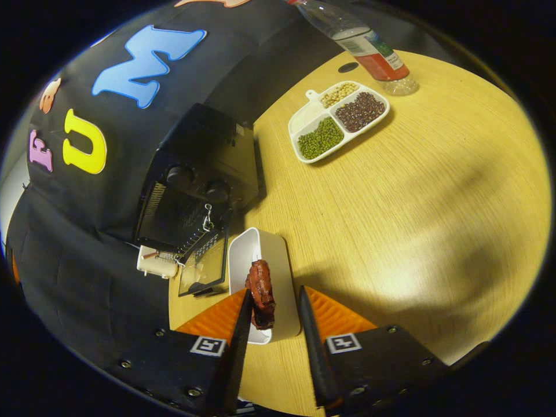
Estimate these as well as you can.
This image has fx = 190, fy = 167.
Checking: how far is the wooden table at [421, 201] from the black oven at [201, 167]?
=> 26.3 centimetres
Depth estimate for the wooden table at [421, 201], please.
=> 12.2 centimetres
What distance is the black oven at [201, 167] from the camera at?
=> 23.8 centimetres
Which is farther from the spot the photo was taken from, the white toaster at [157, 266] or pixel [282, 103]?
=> the white toaster at [157, 266]
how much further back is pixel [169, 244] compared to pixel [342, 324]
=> 33.3 centimetres
